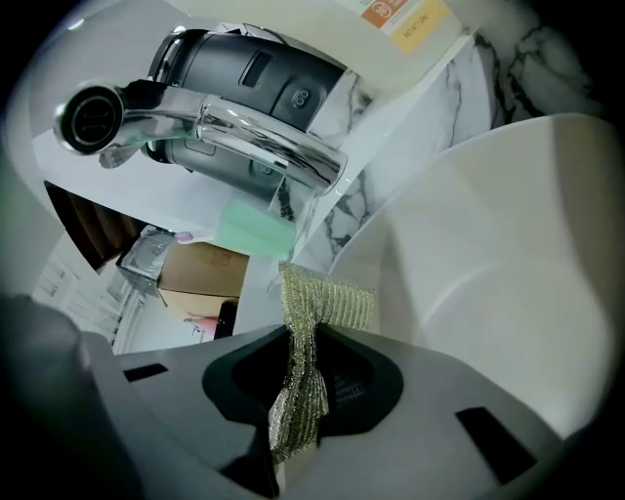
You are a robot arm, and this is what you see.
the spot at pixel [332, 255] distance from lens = 16 centimetres
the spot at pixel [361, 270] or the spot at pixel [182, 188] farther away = The spot at pixel [182, 188]
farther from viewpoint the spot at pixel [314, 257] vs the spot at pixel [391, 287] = The spot at pixel [314, 257]
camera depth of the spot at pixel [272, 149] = 11 centimetres
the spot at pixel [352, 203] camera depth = 12 centimetres
